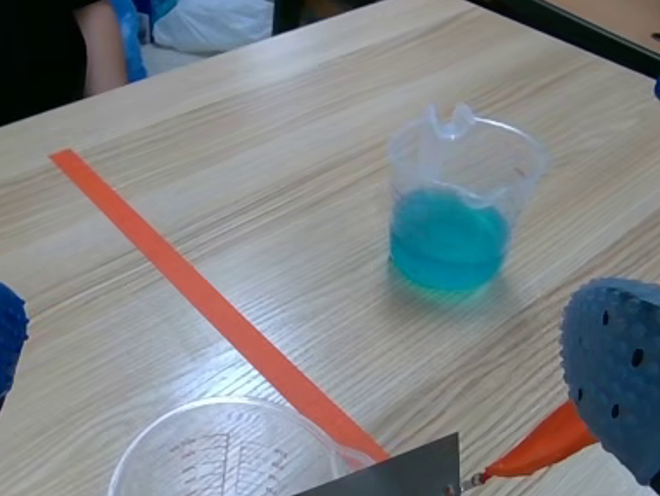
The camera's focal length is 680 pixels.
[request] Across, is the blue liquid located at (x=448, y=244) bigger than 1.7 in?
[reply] Yes
